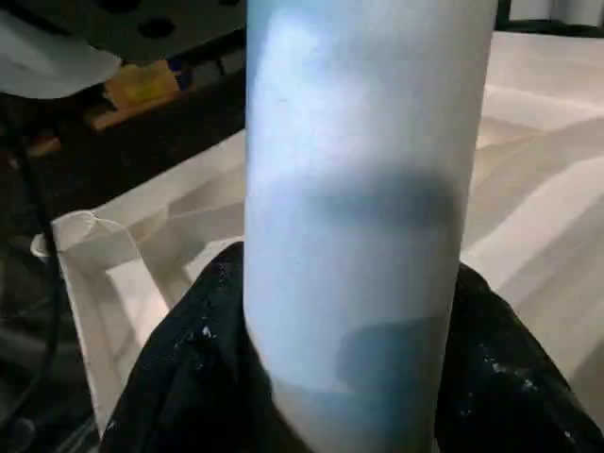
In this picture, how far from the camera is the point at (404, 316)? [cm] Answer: 6.5 cm
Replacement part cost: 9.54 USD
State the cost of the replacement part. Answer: The replacement part costs 9.54 USD.
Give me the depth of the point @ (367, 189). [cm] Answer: 5.9 cm
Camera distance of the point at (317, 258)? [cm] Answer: 6.2 cm
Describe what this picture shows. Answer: A pale, smooth cylinder stands upright between shiny black gripper fingers, with a white bin or tray-like container behind it and a dark, cluttered area to the left.
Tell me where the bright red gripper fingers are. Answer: The gripper fingers are black, not red, and they are at the bottom of the photo on either side of the pale cylinder.
